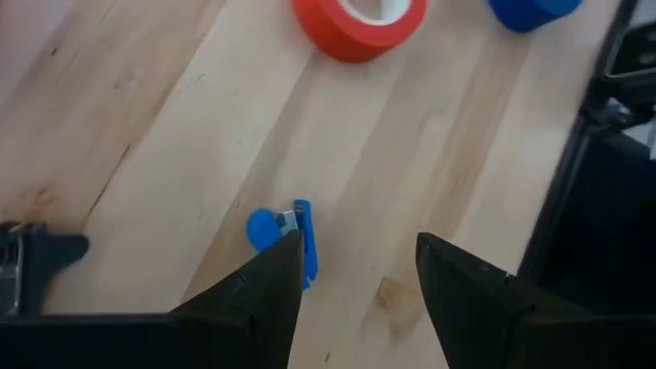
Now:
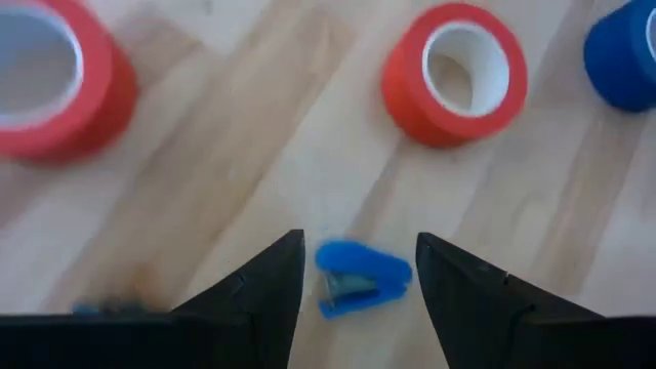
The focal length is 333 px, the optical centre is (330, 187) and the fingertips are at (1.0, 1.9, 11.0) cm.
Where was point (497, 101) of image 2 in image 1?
[406, 6]
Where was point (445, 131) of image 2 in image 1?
[355, 40]
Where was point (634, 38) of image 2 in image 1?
out of view
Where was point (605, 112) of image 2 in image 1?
[498, 31]
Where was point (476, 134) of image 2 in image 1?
[387, 43]
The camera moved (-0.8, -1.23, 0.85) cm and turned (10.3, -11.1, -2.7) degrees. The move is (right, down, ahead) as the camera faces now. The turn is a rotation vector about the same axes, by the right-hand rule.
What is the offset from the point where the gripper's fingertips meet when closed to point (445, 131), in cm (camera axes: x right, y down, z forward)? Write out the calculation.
Match in image 1: (355, 40)
Lens distortion: small
With the camera's turn undone = (355, 40) rotated by (-10.3, 11.1, 2.7) degrees = (424, 106)
Parallax in y = 106 − 131 = -25 px
Pixels from centre = 106 − 187 = -81 px
Depth = (focal length × move down − pixels from centre × move ahead) / parallax = (333 × (-1.23) − (-81) × 0.85) / (-25) = (-409.59 − (-68.85)) / (-25) = -340.74 / (-25) = 13.6 cm
Right of the camera = (x − centre x) × depth / focal length = (445 − 330) × 13.6 / 333 = 4.7 cm
Down from the camera = (y − centre y) × depth / focal length = (131 − 187) × 13.6 / 333 = -2.3 cm
Offset = (right, down, depth) − fingertips = (4.7, -2.3, 13.6) − (1.0, 1.9, 11.0) = (3.7, -4.2, 2.6) cm
Between the fingers? no
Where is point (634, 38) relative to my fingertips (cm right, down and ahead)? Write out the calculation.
Match in image 1: out of view, so can't triangulate
Depth ≈ 16.4 cm
Right of the camera ≈ 15.2 cm
Down from the camera ≈ -7.4 cm
Offset = (right, down, depth) − fingertips = (15.2, -7.4, 16.4) − (1.0, 1.9, 11.0) = (14.2, -9.3, 5.4) cm
Between the fingers? no
